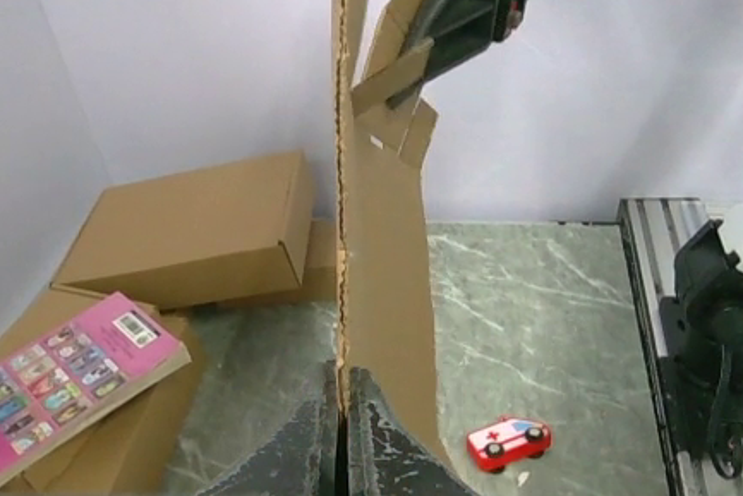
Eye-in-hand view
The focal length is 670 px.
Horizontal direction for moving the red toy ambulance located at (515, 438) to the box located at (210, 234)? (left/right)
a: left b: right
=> a: left
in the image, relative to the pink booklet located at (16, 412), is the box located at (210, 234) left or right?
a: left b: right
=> b: right
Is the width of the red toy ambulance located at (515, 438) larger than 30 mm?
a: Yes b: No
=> a: Yes
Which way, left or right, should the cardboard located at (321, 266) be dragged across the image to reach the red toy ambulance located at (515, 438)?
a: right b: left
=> a: right
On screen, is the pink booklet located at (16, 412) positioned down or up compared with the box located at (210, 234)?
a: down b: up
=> a: down
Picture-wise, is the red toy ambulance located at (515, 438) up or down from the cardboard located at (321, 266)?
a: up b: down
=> b: down
